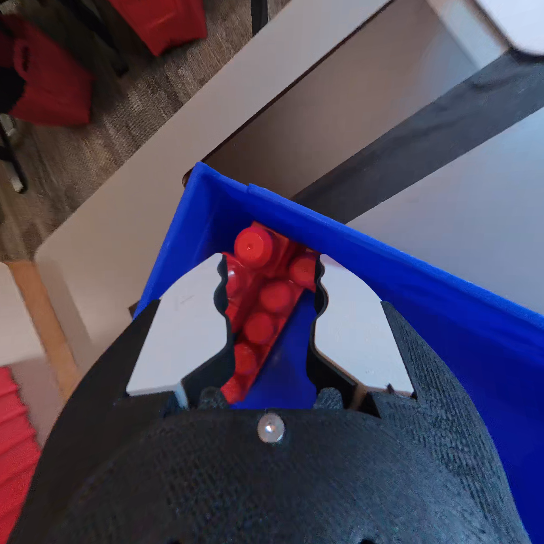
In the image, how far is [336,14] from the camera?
196mm

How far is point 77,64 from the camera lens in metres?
1.16

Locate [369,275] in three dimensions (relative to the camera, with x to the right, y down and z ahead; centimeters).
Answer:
(7.3, 0.2, 17.0)

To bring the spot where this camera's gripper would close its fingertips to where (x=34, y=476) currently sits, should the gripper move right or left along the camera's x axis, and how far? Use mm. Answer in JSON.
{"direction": "left", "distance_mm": 47}

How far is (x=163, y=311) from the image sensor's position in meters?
0.09

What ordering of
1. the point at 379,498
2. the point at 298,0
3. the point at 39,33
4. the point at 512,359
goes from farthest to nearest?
the point at 39,33, the point at 298,0, the point at 512,359, the point at 379,498

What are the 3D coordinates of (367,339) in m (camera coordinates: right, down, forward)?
(0.032, 0.023, 0.076)

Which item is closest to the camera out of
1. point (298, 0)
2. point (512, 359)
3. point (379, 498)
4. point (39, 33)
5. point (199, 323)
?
point (379, 498)

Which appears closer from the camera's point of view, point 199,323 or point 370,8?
point 199,323

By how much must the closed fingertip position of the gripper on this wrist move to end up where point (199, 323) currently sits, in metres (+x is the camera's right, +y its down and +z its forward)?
(-0.026, 0.027, -0.063)

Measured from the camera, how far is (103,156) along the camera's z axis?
4.137ft

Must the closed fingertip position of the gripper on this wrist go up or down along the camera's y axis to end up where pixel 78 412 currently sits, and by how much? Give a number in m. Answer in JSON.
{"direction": "down", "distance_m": 0.043}

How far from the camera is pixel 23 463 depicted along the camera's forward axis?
28.8cm

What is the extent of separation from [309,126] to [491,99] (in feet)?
0.43

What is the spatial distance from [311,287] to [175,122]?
232 millimetres

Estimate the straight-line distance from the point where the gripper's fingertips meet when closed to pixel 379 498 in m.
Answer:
0.12

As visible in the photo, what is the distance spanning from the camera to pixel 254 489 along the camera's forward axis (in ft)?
0.14

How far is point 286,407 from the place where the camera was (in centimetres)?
22.4

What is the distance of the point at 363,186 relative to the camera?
19.5 centimetres

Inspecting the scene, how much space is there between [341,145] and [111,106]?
1.59 meters

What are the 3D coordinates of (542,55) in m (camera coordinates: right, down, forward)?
(0.186, -0.149, 0.157)

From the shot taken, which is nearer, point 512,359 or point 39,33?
point 512,359

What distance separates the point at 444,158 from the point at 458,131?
2.1 cm

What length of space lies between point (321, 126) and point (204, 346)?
0.696 feet

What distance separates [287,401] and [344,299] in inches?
6.87

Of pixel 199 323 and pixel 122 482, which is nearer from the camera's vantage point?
pixel 122 482

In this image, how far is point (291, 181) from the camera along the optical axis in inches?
8.41
